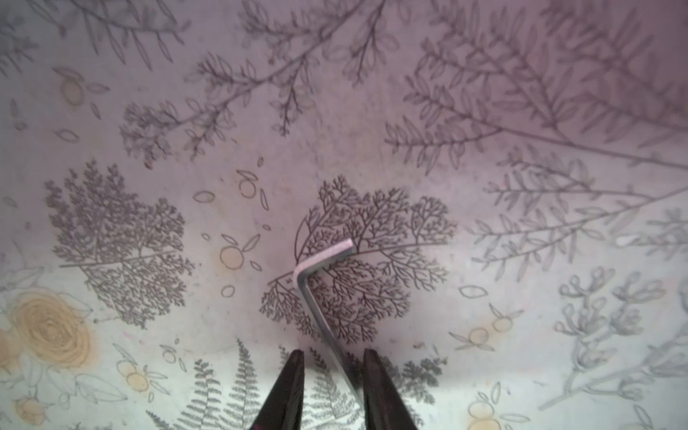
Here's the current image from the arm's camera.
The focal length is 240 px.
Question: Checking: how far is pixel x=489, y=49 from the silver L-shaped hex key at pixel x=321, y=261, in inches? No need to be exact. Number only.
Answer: 3

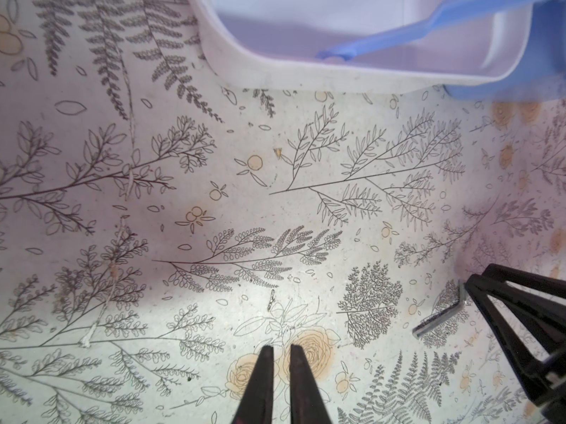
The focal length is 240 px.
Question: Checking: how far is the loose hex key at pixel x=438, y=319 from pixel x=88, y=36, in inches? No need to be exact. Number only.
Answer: 12

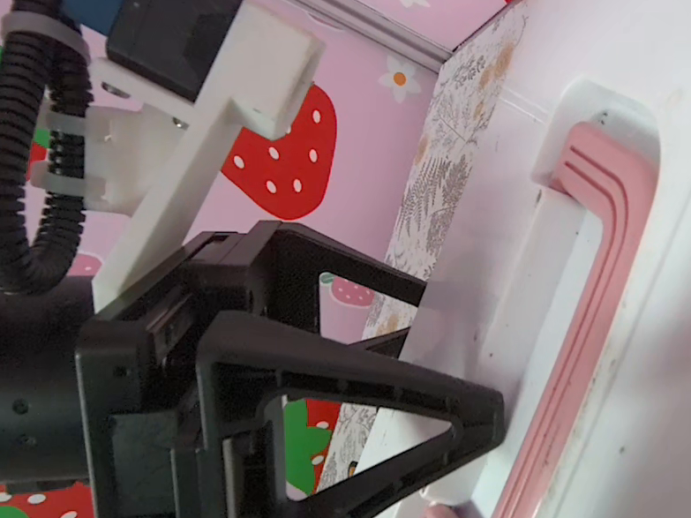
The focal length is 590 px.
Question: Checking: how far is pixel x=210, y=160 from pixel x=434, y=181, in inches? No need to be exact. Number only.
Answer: 22

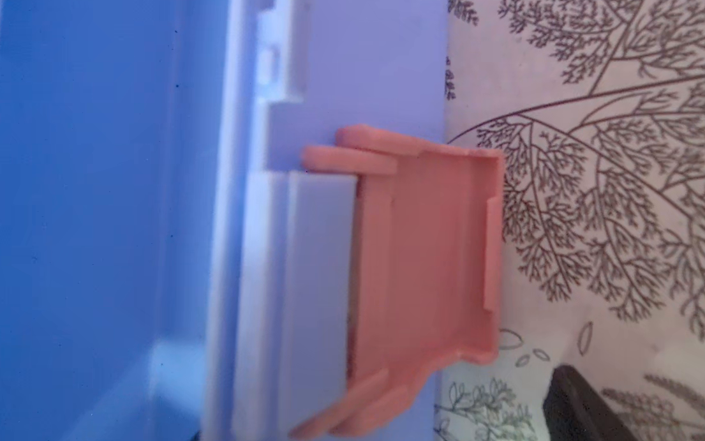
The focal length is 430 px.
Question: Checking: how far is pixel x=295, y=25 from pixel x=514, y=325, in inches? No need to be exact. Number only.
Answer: 3

